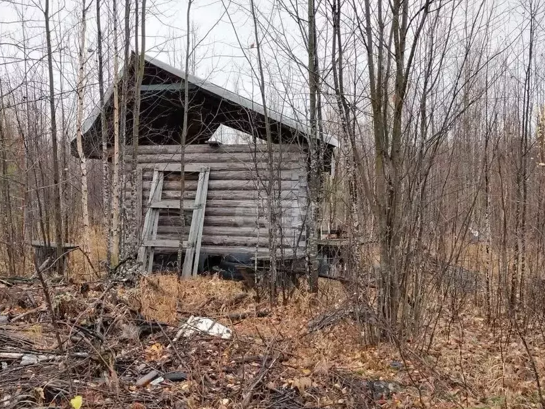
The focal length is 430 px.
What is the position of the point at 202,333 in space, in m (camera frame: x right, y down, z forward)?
(-0.86, 1.59, 5.27)

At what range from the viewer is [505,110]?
1041 cm

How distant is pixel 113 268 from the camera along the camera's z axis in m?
8.11

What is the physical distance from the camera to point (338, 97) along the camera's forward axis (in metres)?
5.27

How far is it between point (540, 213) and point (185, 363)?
6001 millimetres

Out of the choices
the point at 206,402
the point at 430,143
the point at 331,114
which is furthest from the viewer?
the point at 331,114

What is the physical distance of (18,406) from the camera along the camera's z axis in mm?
3590

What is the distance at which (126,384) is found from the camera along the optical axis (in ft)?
13.3

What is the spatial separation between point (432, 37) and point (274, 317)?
457cm

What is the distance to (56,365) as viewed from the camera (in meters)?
4.19

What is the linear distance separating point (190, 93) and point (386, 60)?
20.1 ft

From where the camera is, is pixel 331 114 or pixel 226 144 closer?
pixel 331 114

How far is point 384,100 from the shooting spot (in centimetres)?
496

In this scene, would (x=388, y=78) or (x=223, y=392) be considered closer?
(x=223, y=392)

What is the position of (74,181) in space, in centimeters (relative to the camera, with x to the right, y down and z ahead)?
(-840, -95, 1858)

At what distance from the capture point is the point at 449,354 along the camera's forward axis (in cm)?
501

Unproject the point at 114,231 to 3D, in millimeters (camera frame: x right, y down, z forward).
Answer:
(-3370, 572, 9253)

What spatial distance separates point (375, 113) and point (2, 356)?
4732 mm

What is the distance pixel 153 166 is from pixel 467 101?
7.80 meters

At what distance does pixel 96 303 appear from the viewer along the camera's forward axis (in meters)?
5.40

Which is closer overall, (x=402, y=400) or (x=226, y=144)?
(x=402, y=400)

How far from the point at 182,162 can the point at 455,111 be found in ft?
20.0

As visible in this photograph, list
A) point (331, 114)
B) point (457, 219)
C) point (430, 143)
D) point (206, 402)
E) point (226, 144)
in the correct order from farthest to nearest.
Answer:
point (226, 144) → point (331, 114) → point (457, 219) → point (430, 143) → point (206, 402)
